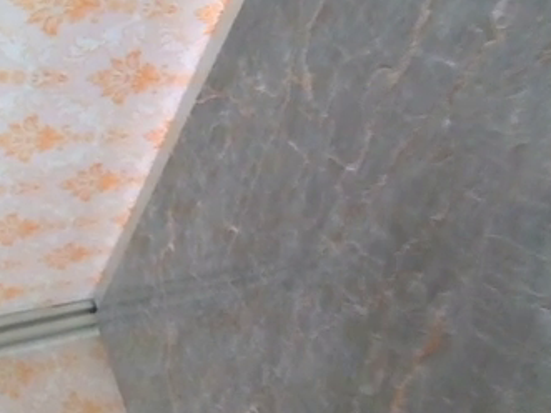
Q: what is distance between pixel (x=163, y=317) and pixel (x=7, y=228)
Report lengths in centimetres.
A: 17.0 centimetres.
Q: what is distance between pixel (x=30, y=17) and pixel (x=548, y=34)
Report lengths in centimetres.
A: 32.5 centimetres.
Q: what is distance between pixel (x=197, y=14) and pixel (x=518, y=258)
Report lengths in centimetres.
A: 30.9 centimetres.
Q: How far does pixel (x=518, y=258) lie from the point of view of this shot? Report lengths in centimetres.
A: 27.2 centimetres.
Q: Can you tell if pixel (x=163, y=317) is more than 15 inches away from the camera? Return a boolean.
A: True
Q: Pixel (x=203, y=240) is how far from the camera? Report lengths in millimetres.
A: 524 millimetres.
